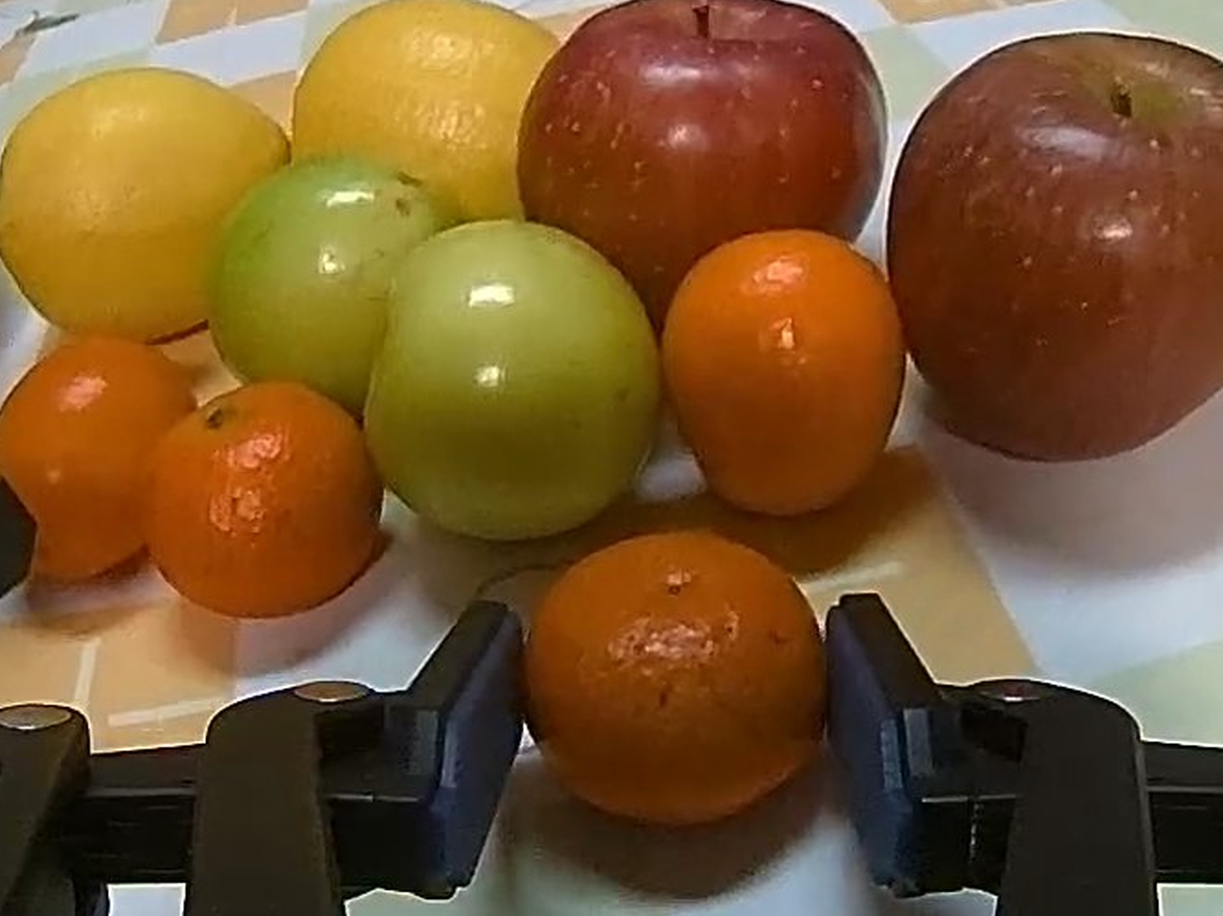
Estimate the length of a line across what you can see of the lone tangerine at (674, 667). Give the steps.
Real size ≈ 3.1 cm
Edge pixels: (655, 533), (696, 824)
Size in pixels = √((696 − 655)² + (824 − 533)²) = 294 px
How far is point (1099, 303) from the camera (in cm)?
17.6
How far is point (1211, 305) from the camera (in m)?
0.176
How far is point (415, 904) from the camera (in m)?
0.157
